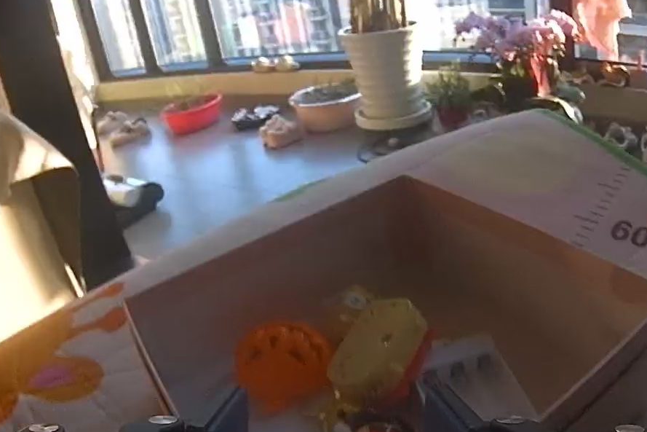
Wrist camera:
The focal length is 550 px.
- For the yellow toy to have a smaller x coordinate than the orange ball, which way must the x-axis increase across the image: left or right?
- Left.
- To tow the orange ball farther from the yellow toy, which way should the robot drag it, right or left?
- Left.
